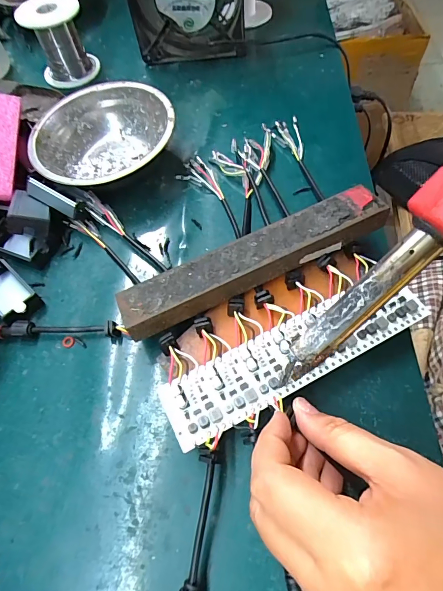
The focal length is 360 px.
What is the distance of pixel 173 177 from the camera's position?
0.33m

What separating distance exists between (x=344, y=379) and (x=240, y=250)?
10.9cm

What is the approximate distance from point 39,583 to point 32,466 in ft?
0.20

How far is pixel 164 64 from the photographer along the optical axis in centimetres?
42.5

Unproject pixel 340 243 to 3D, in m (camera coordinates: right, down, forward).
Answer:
(0.082, -0.036, 0.248)

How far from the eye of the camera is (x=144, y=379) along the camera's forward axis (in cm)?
24.5

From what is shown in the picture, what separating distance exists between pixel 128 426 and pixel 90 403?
32 mm

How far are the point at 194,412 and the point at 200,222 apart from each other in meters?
0.16

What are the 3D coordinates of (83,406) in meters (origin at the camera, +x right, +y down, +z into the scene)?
(-0.092, 0.074, 0.240)

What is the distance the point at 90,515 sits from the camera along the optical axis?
0.21m

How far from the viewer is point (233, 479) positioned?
0.21 metres

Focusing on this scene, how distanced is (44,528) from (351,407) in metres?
0.20

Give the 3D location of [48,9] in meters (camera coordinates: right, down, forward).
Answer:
(-0.184, -0.304, 0.383)

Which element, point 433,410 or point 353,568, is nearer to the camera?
point 353,568

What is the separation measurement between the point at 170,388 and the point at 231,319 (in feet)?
0.20

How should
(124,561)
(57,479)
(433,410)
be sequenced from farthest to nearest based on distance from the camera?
(433,410)
(57,479)
(124,561)

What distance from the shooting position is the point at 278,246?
0.24m

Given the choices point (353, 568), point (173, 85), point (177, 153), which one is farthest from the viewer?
point (173, 85)

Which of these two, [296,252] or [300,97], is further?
[300,97]

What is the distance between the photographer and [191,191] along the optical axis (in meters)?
0.32

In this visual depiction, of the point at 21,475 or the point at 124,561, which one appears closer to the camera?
the point at 124,561

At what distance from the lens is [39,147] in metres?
0.32

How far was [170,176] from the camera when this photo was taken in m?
0.33
